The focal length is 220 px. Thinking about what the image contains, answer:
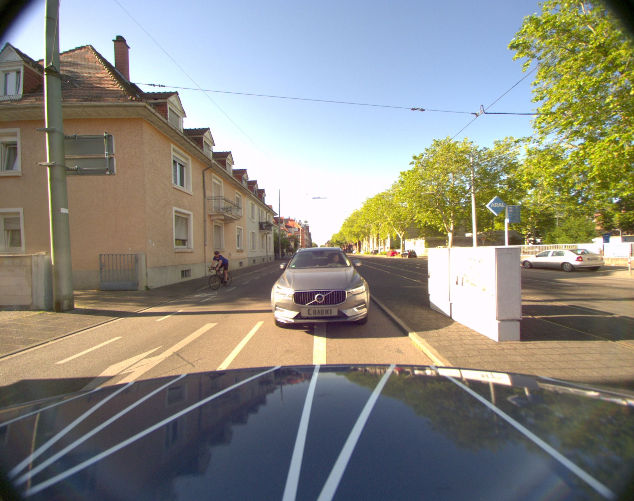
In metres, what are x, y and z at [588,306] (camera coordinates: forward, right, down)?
(5.51, 6.69, 1.33)

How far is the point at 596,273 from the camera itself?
42.1ft

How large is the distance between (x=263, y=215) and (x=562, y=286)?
27.0 metres

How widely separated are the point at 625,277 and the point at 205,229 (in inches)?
905

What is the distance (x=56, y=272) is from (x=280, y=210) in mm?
33843

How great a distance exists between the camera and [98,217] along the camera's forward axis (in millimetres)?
9207

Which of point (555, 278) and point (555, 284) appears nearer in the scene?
point (555, 284)

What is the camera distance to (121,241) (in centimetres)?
925

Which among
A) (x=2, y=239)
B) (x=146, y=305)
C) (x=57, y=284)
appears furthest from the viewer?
(x=2, y=239)

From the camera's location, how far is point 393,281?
34.4 ft

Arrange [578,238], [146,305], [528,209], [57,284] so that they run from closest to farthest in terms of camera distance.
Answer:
[57,284], [146,305], [578,238], [528,209]

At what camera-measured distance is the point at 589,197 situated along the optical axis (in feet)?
51.6

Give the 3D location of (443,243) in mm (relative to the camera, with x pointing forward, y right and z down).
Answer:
(43515, 24420, -1861)

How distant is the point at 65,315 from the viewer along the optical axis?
5.90 m

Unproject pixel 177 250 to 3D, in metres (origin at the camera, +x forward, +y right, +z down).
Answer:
(11.73, -7.41, -0.15)

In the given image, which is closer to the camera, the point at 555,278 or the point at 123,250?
the point at 123,250

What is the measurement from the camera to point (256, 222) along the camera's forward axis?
25134mm

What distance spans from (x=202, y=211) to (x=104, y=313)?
28.4ft

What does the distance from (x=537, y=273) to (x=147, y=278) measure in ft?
68.7

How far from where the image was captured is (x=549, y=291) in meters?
7.50

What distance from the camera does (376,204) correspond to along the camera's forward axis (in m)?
45.2

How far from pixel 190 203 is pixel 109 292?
584 cm

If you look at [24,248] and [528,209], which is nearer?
[24,248]
